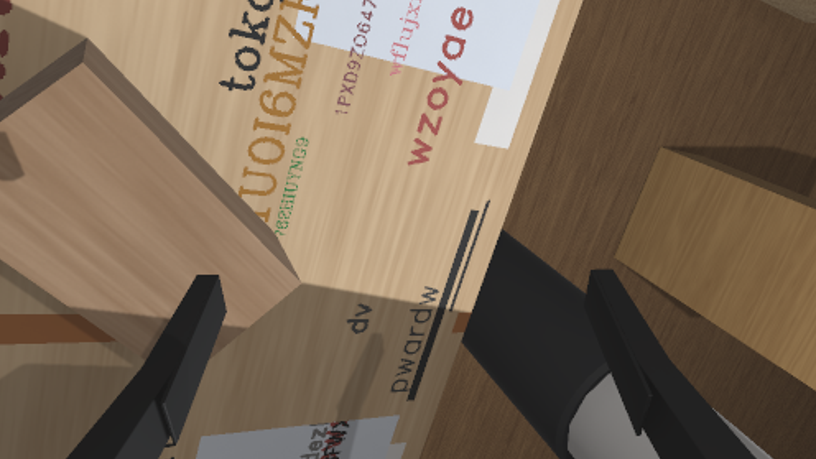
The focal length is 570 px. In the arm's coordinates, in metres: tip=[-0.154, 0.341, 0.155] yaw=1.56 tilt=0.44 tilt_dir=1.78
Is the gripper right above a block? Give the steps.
Block: pixel (104, 204)
Where the gripper would land: (287, 145)
Offset right in the picture ≈ -0.060 m
Offset up in the picture ≈ 0.006 m (measured in the arm's xy plane; from this camera angle, the point appears below the landing spot)
Picture right, in the arm's axes = (cos(yaw), sin(yaw)) = (cos(1.56), sin(1.56)) = (0.011, 1.000)
Picture up, in the arm's axes = (-sin(yaw), cos(yaw)) = (-1.000, 0.011)
Move = offset right × picture right + offset up × picture up = -0.060 × (0.011, 1.000) + 0.006 × (-1.000, 0.011) = (-0.007, -0.060) m
Target = tip + move = (-0.154, 0.341) + (-0.007, -0.060) = (-0.161, 0.281) m
Distance to move = √((-0.007)² + (-0.060)²) = 0.060 m
Lined up (within 0.02 m)? 0.060 ≥ 0.02, so no
